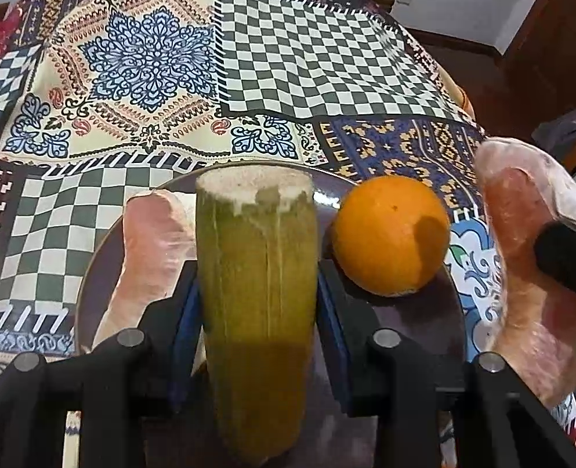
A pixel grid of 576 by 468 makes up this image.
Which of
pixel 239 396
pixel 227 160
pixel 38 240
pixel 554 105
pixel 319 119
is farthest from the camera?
pixel 554 105

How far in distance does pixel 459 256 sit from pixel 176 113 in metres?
0.219

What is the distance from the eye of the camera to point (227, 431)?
0.364ft

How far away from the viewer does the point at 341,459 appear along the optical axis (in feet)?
0.449

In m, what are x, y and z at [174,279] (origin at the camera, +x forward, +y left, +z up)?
(0.152, 0.049, -0.021)

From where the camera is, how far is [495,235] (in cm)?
11.1

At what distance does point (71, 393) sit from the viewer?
6.3 centimetres

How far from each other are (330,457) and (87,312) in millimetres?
126

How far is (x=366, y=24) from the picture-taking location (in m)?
0.386

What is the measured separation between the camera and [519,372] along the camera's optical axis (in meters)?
0.097

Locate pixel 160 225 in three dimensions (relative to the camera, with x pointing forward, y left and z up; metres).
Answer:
(0.170, 0.063, 0.003)

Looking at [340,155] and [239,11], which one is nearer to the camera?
[340,155]

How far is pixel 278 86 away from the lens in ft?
0.960

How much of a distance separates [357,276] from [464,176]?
0.562 feet

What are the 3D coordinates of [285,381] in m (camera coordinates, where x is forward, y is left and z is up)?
(0.101, 0.000, -0.045)

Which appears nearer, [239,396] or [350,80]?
[239,396]

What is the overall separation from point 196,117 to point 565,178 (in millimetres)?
232

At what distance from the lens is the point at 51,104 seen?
0.210 metres

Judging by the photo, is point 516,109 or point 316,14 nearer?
point 316,14

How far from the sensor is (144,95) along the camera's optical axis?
0.243 m

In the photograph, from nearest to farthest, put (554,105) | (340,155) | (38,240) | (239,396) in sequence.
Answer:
(239,396) → (38,240) → (340,155) → (554,105)

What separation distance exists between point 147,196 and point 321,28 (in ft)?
1.000

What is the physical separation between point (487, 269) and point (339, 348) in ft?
0.642
